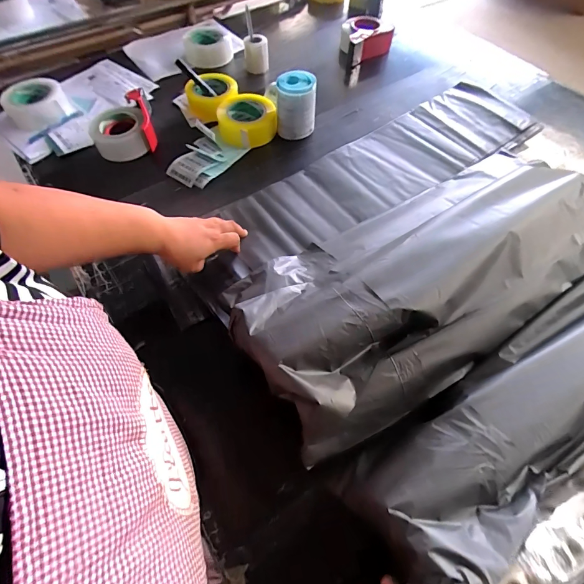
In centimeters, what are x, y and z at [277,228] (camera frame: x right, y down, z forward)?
(-2.5, -11.3, 62.6)

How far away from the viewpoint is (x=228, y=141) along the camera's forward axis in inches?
30.72

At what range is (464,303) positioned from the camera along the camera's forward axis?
447 millimetres

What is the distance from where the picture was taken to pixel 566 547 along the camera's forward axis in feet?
1.083

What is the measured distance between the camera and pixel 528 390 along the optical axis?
0.412 m

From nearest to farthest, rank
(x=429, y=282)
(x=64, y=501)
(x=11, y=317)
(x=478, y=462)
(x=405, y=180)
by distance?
1. (x=64, y=501)
2. (x=11, y=317)
3. (x=478, y=462)
4. (x=429, y=282)
5. (x=405, y=180)

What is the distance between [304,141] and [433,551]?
2.455 feet

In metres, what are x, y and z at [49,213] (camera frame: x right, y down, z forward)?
(-0.280, -0.090, 0.410)

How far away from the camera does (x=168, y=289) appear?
584 mm

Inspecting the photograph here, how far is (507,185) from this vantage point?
0.548 meters

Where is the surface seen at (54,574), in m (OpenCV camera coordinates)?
(-0.123, 0.146, 0.184)

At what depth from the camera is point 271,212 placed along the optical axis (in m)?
0.655

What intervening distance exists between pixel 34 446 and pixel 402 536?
1.047ft

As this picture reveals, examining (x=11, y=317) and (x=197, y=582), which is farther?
(x=197, y=582)

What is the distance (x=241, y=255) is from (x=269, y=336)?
0.784ft

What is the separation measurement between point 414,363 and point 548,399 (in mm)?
147

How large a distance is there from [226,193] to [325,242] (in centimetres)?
23.8

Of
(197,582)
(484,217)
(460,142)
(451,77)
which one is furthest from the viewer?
(451,77)

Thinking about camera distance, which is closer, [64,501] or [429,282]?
[64,501]

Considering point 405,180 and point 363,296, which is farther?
point 405,180

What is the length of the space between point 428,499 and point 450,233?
32.3 cm

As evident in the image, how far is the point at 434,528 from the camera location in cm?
33.4

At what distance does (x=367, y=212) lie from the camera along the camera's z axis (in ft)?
2.136
